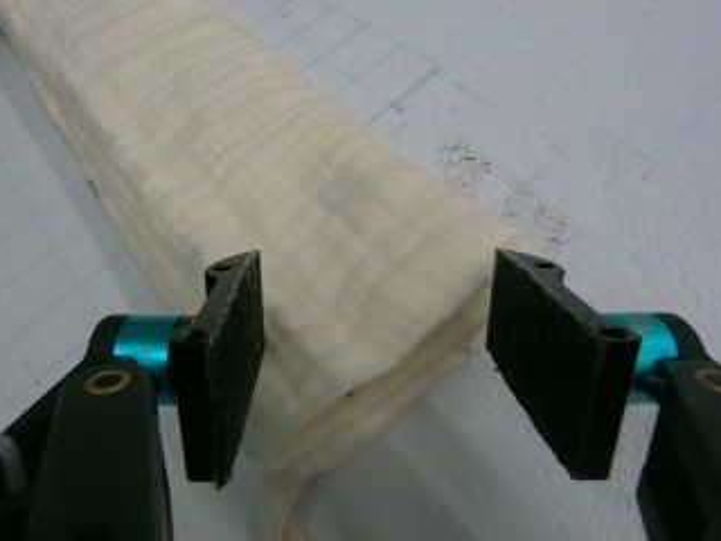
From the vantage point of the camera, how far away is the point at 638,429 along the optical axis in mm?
114

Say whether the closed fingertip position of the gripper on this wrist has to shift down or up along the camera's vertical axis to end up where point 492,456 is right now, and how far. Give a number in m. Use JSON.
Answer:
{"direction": "down", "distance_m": 0.037}

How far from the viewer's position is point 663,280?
0.131m

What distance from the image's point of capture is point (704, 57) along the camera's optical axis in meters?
0.167

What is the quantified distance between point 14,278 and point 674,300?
196mm

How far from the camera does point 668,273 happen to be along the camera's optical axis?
132mm

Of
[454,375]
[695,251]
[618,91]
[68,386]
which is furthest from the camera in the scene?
[618,91]

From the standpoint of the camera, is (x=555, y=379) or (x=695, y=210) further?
(x=695, y=210)

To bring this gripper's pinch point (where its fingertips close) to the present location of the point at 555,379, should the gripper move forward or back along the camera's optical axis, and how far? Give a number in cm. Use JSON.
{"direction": "back", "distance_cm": 3.4}

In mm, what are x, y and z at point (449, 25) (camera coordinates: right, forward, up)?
(34, 188, 93)

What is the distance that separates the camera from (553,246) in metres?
0.139

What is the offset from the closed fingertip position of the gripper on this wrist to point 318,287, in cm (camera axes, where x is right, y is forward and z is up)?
(-1.1, 0.6, 0.2)

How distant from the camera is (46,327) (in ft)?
0.472

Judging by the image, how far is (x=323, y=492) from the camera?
0.115 m

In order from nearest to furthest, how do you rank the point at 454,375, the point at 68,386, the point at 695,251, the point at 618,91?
the point at 68,386 → the point at 454,375 → the point at 695,251 → the point at 618,91

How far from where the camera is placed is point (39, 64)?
7.83 inches

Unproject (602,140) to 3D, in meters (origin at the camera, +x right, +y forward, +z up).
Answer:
(0.074, 0.155, 0.040)

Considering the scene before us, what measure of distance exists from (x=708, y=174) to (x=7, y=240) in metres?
0.223

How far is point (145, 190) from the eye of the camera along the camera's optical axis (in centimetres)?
15.4

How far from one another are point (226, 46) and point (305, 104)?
0.048 m

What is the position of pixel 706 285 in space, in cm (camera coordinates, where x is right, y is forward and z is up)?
(8.7, 13.0, -0.4)

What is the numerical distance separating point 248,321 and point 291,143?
85mm

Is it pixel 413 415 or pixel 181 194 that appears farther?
pixel 181 194

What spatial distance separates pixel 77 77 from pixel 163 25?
40 mm

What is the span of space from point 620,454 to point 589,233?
0.058 metres

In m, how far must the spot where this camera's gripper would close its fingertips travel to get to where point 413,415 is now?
0.031
